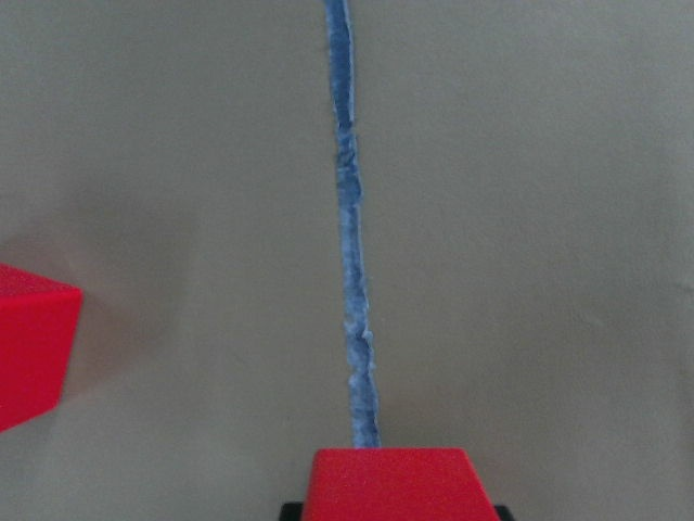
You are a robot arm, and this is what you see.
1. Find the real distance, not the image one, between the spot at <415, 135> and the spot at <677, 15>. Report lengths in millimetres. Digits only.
91
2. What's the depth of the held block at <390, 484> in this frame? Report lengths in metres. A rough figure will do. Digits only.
0.14
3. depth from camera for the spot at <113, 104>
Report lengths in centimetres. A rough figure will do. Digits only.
19
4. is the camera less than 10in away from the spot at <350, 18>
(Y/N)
Y
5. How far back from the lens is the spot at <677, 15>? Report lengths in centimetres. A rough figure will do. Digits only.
16
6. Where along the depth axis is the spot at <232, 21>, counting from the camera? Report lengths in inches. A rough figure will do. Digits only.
7
